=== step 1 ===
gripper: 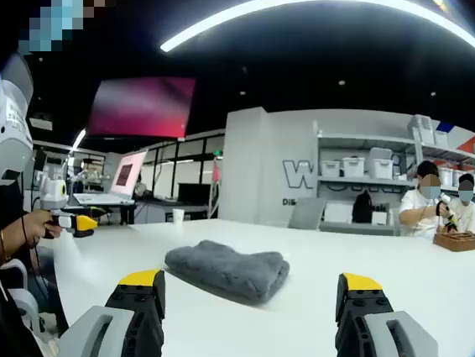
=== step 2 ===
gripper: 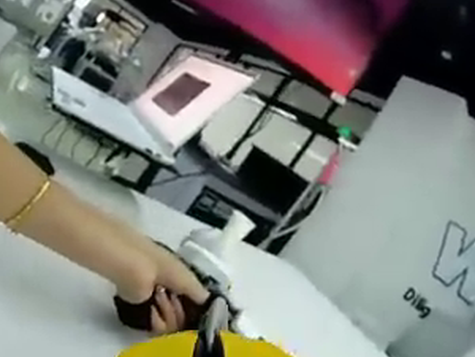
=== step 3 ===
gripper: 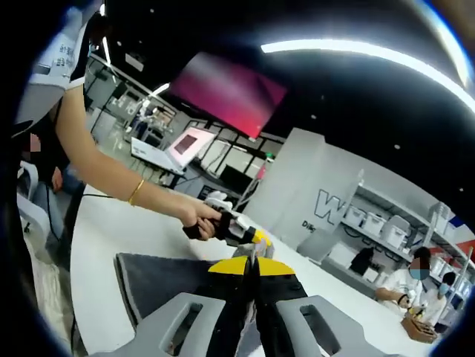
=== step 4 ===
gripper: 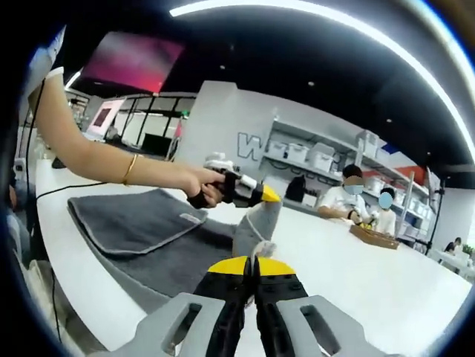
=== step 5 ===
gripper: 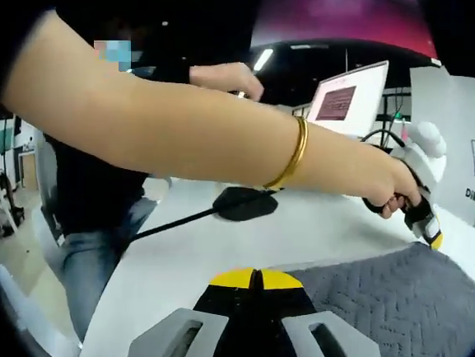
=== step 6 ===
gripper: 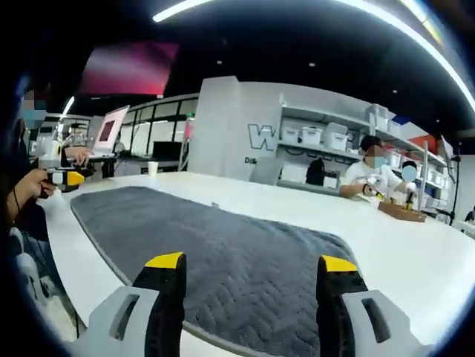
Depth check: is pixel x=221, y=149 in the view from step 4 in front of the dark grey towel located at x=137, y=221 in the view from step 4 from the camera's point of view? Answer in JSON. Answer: {"answer": false}
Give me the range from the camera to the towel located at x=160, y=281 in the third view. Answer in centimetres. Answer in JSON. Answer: {"answer_cm": 20.9}
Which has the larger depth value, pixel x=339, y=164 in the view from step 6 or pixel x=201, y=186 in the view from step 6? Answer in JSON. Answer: {"answer": "pixel x=339, y=164 in the view from step 6"}
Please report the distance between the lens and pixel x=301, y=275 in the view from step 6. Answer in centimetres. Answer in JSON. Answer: {"answer_cm": 19.0}
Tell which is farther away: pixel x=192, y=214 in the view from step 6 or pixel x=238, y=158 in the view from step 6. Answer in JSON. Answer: {"answer": "pixel x=238, y=158 in the view from step 6"}
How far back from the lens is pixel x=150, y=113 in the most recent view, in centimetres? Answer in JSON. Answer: {"answer_cm": 412.7}
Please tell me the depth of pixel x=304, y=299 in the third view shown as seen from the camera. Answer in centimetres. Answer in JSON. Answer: {"answer_cm": 5.4}
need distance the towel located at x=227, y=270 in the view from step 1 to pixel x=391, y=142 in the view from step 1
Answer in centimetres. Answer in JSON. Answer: {"answer_cm": 281.4}
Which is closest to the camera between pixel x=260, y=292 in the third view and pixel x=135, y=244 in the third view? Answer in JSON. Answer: {"answer": "pixel x=260, y=292 in the third view"}
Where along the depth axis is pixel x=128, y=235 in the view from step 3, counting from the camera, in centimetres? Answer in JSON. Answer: {"answer_cm": 27.4}
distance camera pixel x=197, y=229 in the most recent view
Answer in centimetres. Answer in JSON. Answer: {"answer_cm": 29.2}
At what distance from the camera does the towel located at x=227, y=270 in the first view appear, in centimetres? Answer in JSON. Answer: {"answer_cm": 30.5}
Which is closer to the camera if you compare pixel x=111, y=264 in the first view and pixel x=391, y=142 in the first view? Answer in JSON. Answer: {"answer": "pixel x=111, y=264 in the first view"}
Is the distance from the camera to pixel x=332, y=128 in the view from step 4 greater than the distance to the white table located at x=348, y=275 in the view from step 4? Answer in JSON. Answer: {"answer": true}
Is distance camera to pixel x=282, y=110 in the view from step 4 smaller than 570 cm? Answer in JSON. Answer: {"answer": true}
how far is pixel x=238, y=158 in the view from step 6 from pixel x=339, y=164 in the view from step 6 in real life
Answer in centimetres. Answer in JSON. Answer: {"answer_cm": 216.3}
